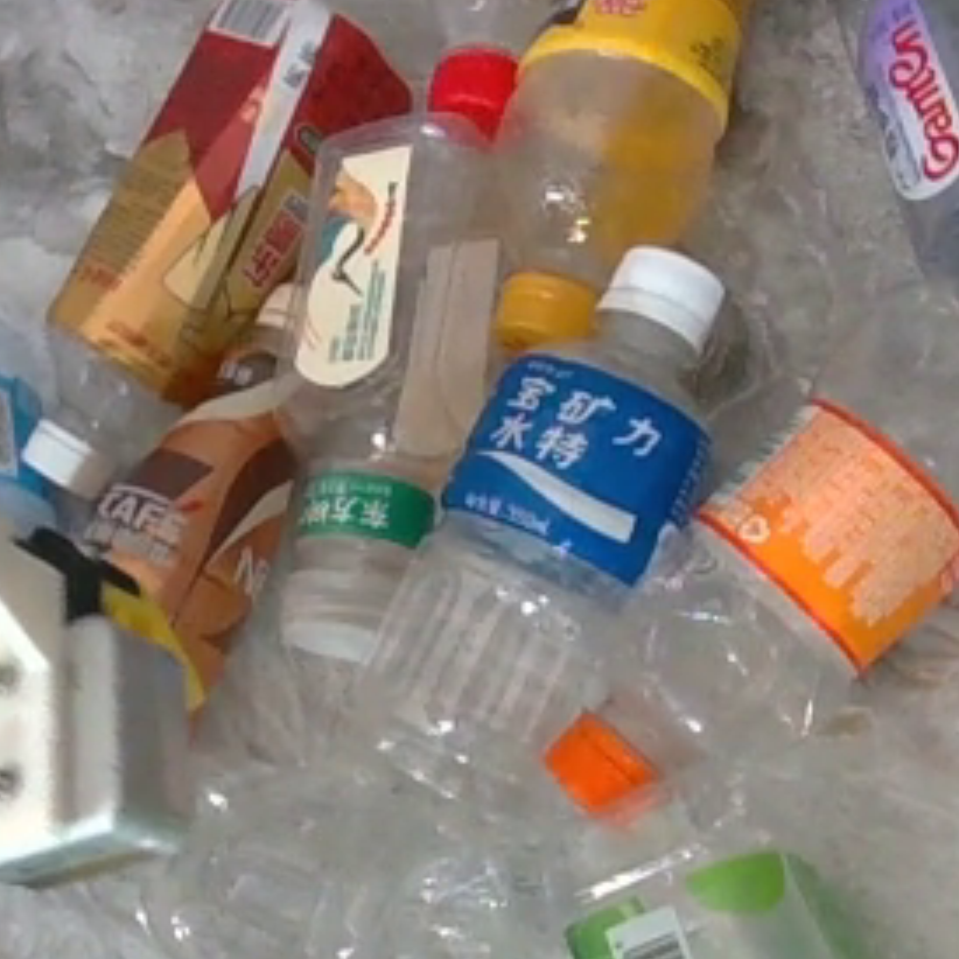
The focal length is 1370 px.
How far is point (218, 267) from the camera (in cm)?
44.9
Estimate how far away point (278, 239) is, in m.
0.458
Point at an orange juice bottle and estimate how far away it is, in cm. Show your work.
Position in the image: (617, 113)
Edge pixels: (547, 21), (734, 80)
Span in the image = sqrt((734 - 547)^2 + (80 - 21)^2) = 196 px
Actual span: about 5.6 cm
Depth = focal length * actual span / span in the image = 1370 * 5.6 / 196 = 39.1 cm
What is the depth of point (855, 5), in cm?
39.2
